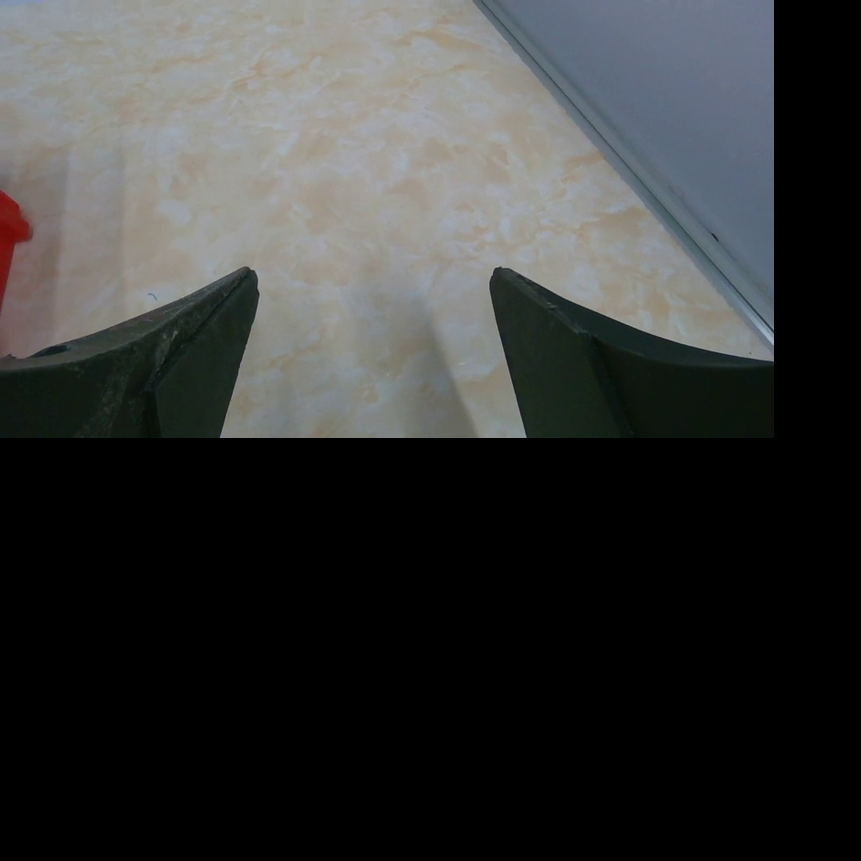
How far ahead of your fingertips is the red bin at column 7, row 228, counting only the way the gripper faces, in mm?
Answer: 59 millimetres along the approach axis.
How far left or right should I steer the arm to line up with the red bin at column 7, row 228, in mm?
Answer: Should be 210 millimetres left.
